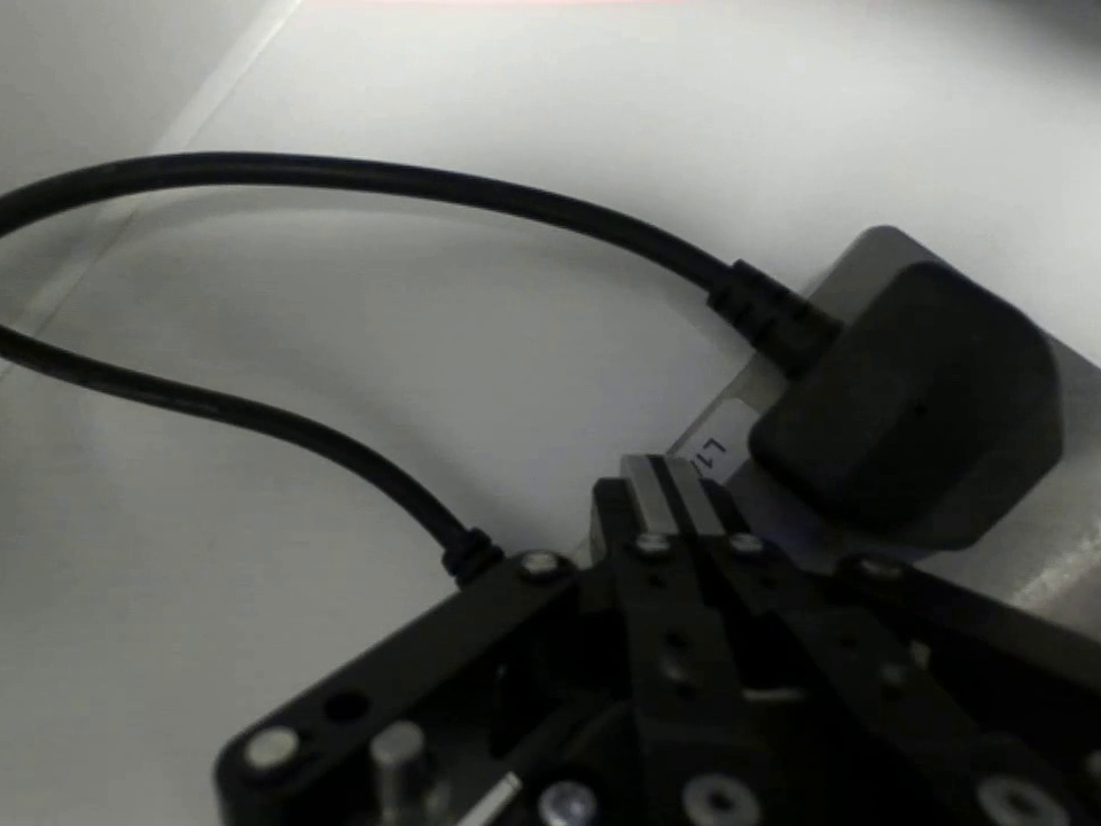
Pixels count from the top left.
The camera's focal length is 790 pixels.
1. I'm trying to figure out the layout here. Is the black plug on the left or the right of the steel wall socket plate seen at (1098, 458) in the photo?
Left
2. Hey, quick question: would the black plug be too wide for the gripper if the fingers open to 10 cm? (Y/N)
N
